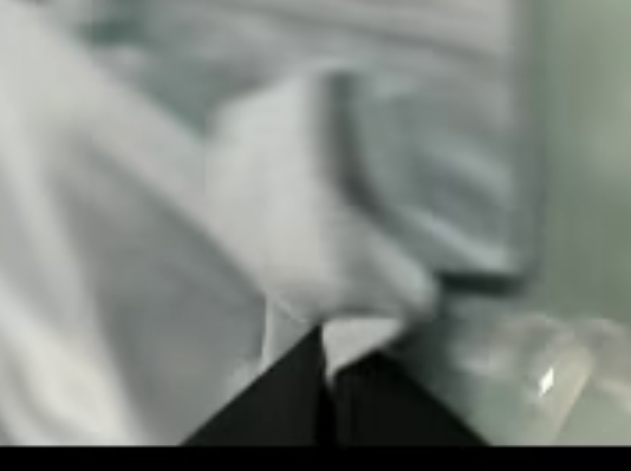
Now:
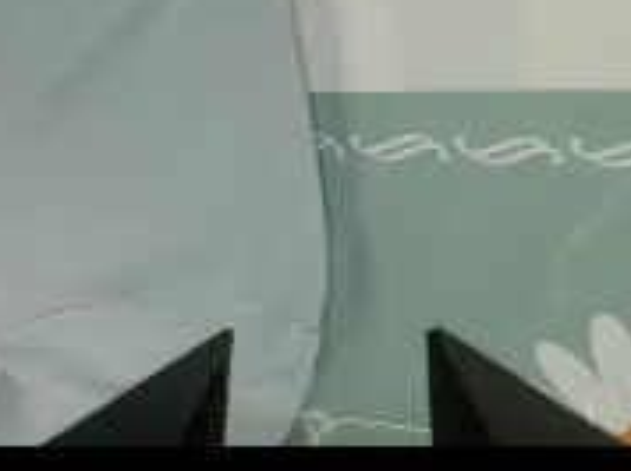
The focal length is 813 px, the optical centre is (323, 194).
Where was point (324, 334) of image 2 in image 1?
out of view
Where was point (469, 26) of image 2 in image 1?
out of view
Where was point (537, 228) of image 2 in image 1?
out of view
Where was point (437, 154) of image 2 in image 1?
out of view
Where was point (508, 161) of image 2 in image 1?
out of view
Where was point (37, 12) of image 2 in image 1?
out of view
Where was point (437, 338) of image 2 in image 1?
on the gripper
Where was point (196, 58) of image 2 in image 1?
out of view
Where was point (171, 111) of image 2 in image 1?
out of view
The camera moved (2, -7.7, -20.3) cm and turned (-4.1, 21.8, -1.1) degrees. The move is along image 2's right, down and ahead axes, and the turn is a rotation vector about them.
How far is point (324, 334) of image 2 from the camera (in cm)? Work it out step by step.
In image 1: out of view, so can't triangulate
Estimated depth ≈ 31.4 cm
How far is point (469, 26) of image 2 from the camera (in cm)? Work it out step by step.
In image 1: out of view, so can't triangulate
Estimated depth ≈ 24.4 cm
